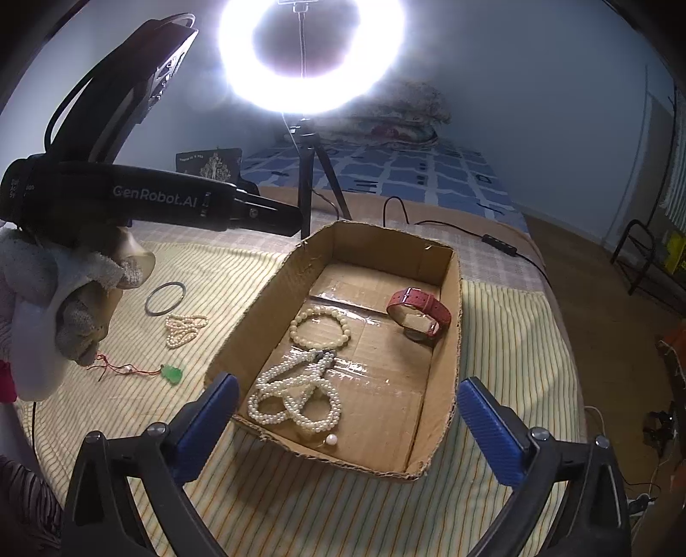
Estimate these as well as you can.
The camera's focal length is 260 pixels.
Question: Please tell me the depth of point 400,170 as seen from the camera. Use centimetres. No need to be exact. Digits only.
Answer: 77

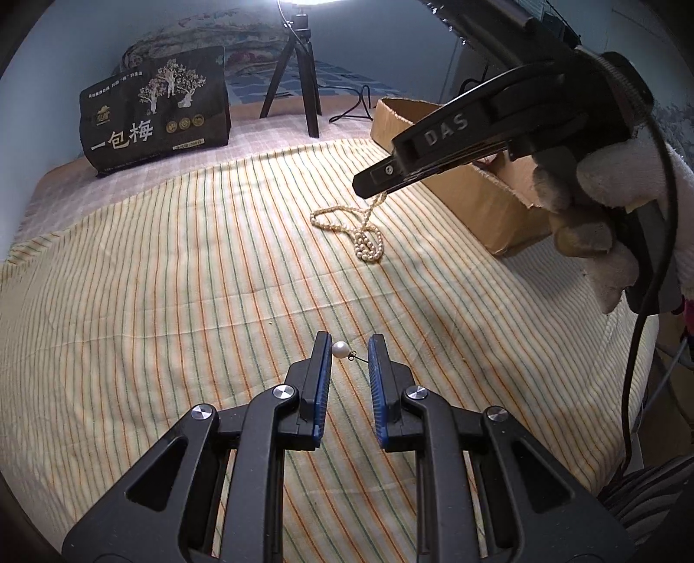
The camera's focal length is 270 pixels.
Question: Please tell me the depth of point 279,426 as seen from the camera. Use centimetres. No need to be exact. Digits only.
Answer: 6

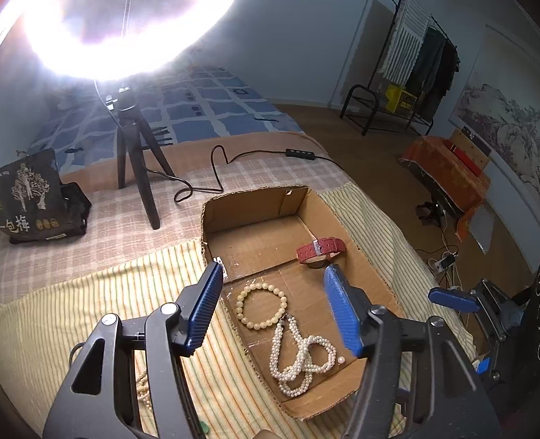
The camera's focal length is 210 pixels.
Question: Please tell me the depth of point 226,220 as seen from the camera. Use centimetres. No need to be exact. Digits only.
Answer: 29

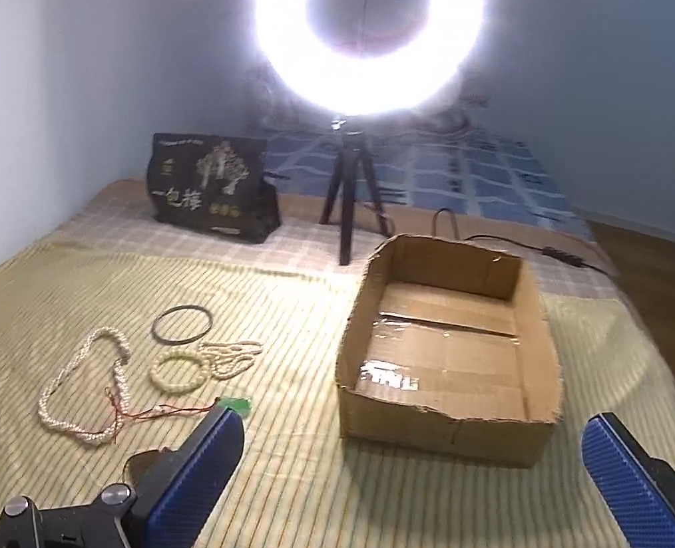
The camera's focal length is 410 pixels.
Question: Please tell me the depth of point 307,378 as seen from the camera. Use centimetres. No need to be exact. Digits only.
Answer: 37

